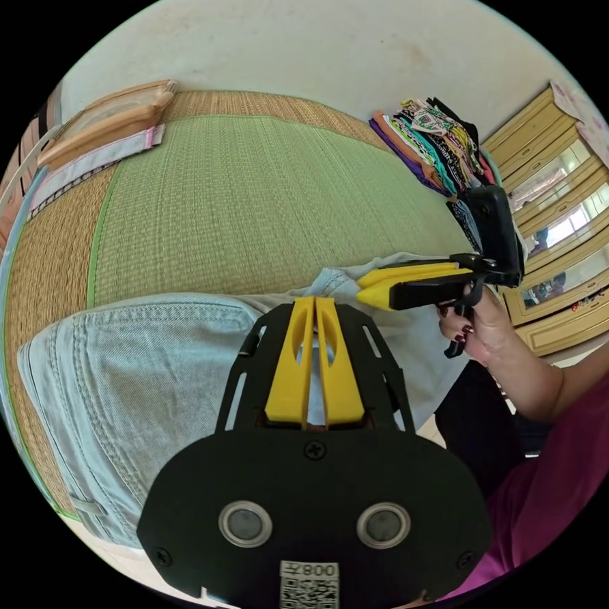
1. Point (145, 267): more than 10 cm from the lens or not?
Yes
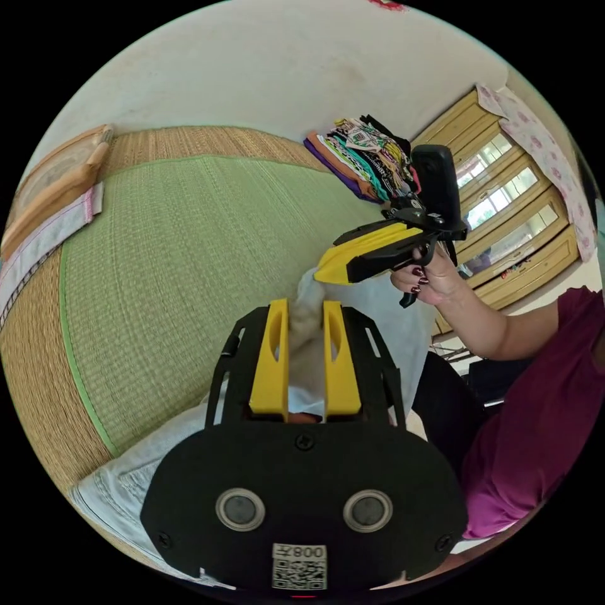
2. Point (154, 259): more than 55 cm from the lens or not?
No
